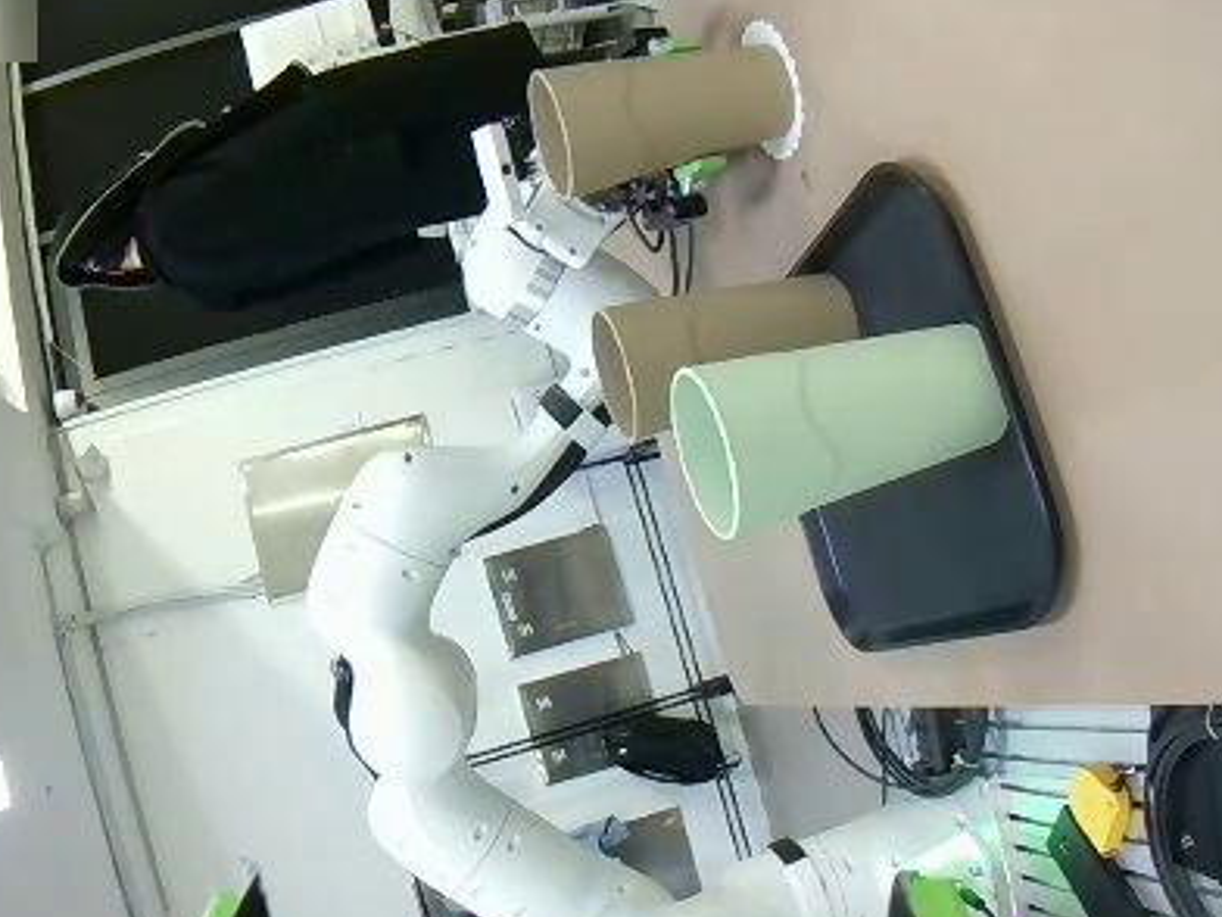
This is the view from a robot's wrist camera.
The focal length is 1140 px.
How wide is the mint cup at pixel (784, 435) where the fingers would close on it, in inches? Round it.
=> 3 in
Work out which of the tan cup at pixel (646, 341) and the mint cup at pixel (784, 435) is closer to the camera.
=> the mint cup
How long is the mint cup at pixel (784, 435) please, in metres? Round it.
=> 0.17 m
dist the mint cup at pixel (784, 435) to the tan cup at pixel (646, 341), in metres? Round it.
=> 0.17 m
